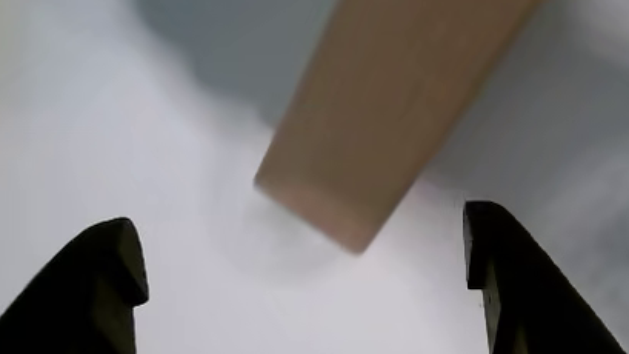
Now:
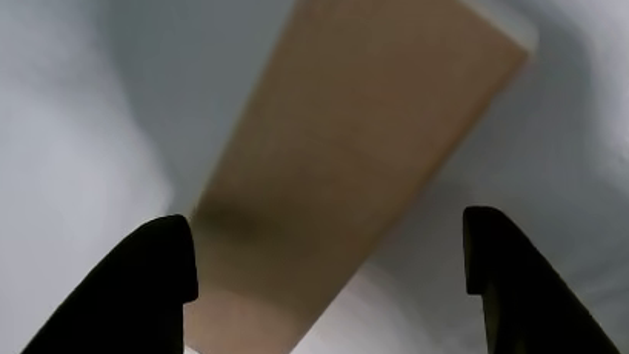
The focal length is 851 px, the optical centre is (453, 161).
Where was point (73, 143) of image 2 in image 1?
[160, 56]
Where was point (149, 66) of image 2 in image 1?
out of view
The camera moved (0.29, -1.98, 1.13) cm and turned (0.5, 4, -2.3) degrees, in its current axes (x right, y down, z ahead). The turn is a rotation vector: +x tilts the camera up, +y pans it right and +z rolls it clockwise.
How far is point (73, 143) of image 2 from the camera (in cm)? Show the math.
In image 1: (160, 56)
Lens distortion: too large to triangulate
Depth by eye ≈ 15.1 cm
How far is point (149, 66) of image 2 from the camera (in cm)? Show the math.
In image 1: out of view, so can't triangulate
Depth by eye ≈ 14.4 cm
